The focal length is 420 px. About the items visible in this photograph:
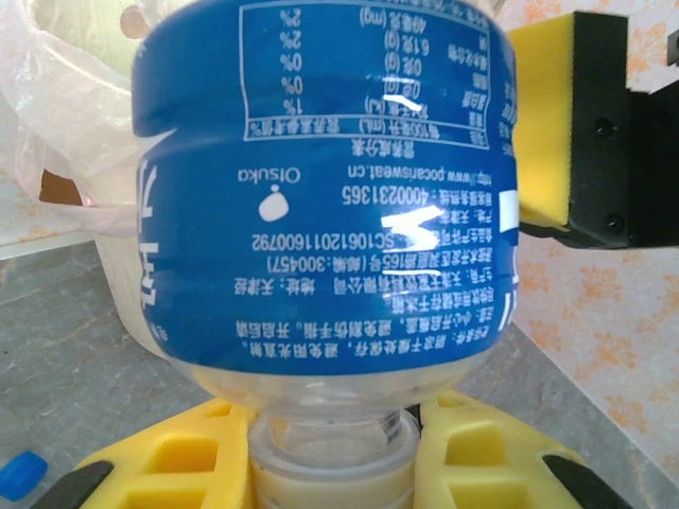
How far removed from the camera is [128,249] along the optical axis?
1.015 feet

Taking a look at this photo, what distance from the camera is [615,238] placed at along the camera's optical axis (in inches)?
4.52

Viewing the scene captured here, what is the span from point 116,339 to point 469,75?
18.16 inches

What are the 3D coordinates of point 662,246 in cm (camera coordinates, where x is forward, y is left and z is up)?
(10.7, -8.5, 0.2)

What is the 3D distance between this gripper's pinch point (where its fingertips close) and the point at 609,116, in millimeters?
105

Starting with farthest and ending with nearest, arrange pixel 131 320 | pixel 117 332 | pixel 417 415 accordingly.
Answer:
pixel 117 332, pixel 131 320, pixel 417 415

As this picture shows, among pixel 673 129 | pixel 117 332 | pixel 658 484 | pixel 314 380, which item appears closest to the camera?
pixel 314 380

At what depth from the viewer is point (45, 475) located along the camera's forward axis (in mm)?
315

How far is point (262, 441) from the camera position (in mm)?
68

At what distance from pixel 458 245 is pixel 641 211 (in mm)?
85

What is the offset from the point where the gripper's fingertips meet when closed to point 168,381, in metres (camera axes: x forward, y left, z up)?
(0.324, 0.168, -0.092)

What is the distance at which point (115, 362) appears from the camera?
41.7 centimetres

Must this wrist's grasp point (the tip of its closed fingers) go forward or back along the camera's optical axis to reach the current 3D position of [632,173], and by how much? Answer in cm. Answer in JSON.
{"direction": "forward", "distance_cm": 2.1}

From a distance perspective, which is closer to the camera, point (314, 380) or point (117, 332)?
point (314, 380)

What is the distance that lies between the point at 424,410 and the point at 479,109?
5.4 centimetres

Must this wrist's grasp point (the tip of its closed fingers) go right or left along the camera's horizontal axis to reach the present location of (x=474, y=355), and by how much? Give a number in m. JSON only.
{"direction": "right", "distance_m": 0.021}

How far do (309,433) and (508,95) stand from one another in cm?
6.4

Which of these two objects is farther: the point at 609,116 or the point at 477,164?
the point at 609,116

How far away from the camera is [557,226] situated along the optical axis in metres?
0.12

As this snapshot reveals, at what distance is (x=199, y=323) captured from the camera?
2.37 inches

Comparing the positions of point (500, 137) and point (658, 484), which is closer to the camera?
point (500, 137)

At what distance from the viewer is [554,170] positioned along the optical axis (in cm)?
11.2

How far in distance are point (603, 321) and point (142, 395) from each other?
0.58 m

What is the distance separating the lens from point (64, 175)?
29.3 centimetres

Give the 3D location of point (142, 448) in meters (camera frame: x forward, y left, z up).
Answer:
(0.066, 0.030, -0.031)

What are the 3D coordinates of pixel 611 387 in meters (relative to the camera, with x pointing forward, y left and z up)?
(0.581, -0.390, -0.186)
